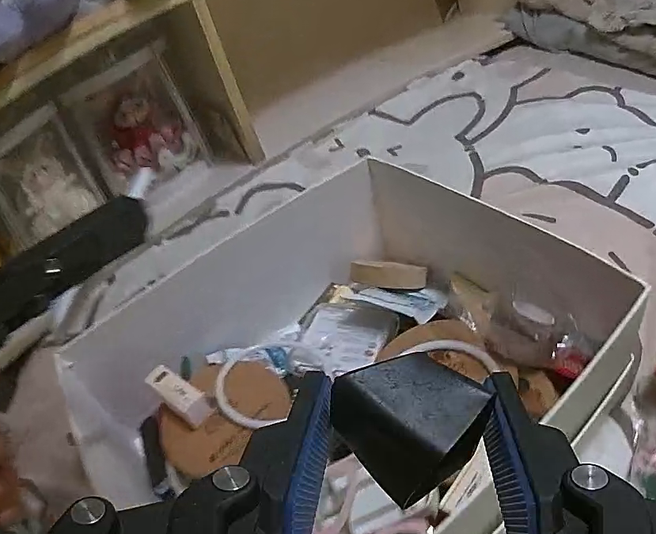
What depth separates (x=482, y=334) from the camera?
0.989ft

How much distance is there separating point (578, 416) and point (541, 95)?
562mm

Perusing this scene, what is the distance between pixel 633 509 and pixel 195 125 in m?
0.705

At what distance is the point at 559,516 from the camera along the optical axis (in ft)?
0.217

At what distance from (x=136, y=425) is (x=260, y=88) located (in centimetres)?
67.7

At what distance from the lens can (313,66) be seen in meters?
0.911

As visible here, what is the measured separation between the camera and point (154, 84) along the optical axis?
632 mm

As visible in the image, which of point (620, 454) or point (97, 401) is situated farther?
point (97, 401)

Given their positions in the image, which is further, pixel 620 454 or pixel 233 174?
pixel 233 174

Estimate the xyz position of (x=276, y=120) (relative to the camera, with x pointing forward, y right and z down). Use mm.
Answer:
(776, -89, -239)

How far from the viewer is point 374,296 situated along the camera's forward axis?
36.4cm

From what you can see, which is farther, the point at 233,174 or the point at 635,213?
the point at 233,174

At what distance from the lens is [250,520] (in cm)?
7.4

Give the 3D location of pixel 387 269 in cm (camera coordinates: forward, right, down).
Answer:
(39.8, 4.8, 0.2)

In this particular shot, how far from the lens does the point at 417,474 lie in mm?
108

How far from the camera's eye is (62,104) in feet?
1.873

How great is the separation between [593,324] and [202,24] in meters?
0.538
